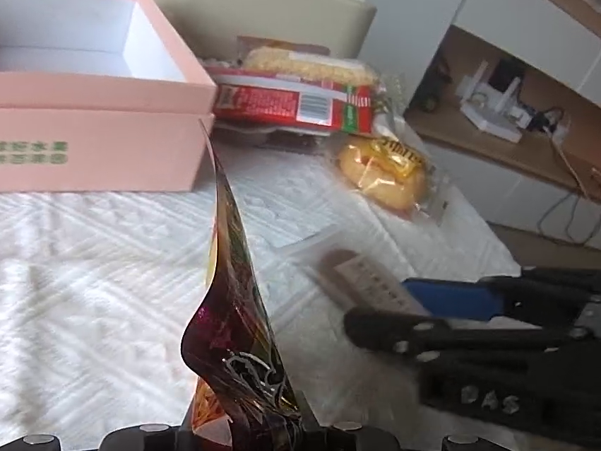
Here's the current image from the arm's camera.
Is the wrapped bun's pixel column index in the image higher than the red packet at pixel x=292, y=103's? yes
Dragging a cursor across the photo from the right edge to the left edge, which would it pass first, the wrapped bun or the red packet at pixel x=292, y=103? the wrapped bun
